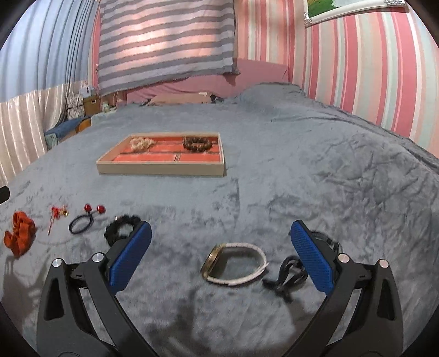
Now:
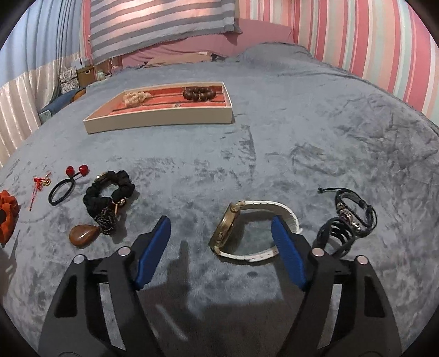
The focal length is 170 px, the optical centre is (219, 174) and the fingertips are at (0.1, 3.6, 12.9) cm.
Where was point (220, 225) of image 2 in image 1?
[208, 259]
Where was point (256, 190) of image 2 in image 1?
[237, 235]
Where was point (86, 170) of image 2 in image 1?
[103, 209]
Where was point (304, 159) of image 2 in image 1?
[281, 208]
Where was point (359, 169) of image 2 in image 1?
[333, 211]
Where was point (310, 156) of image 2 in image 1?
[286, 205]
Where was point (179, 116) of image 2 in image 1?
[179, 168]
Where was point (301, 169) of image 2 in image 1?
[276, 217]
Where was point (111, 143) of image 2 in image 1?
[122, 187]
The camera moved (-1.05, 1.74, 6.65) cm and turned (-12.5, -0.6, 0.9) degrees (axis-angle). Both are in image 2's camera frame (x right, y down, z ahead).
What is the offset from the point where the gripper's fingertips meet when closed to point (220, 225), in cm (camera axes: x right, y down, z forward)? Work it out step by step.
Same point in image 1: (208, 259)
Lens distortion: small
Without the rotation = (208, 259) rotated by (12.5, 0.6, -0.9) degrees = (212, 217)
Disparity in x = 212 − 220 = -8 px, too small to triangulate
Depth ≈ 12.6 cm
Right of the camera = (x − centre x) × depth ÷ focal length = (220 − 219) × 12.6 ÷ 170 = 0.1 cm
Down from the camera = (y − centre y) × depth ÷ focal length = (225 − 174) × 12.6 ÷ 170 = 3.8 cm
Offset = (right, down, depth) − fingertips = (0.1, 3.8, 12.6) − (0.1, 3.6, 12.9) = (0.0, 0.2, -0.3) cm
Between the fingers? yes
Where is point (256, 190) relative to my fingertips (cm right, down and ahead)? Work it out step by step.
Same point in image 1: (237, 235)
Lens distortion: too large to triangulate
Depth ≈ 18.6 cm
Right of the camera = (x − centre x) × depth ÷ focal length = (256 − 219) × 18.6 ÷ 170 = 4.0 cm
Down from the camera = (y − centre y) × depth ÷ focal length = (190 − 174) × 18.6 ÷ 170 = 1.8 cm
Offset = (right, down, depth) − fingertips = (4.0, 1.8, 18.6) − (0.1, 3.6, 12.9) = (3.9, -1.8, 5.7) cm
Between the fingers? no
